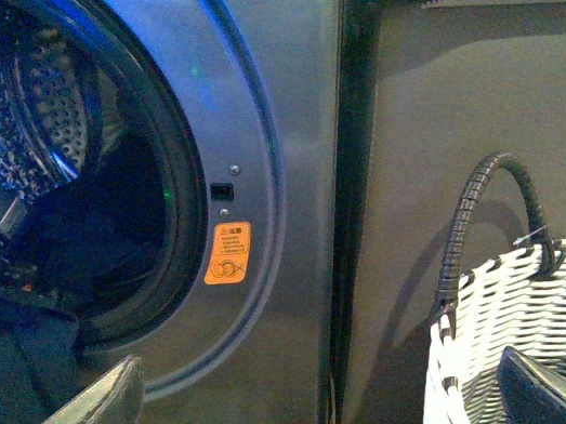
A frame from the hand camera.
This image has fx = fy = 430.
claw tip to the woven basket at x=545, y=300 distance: 33.6 cm.
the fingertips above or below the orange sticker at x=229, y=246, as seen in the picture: Below.
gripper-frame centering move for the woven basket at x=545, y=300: Right: 21.7 cm, then down: 13.4 cm.
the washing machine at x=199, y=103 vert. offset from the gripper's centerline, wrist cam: Up: 1.5 cm.
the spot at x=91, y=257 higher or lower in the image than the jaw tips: Higher.
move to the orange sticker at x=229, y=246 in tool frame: Left: 4.7 cm, then down: 10.1 cm, then forward: 25.0 cm.
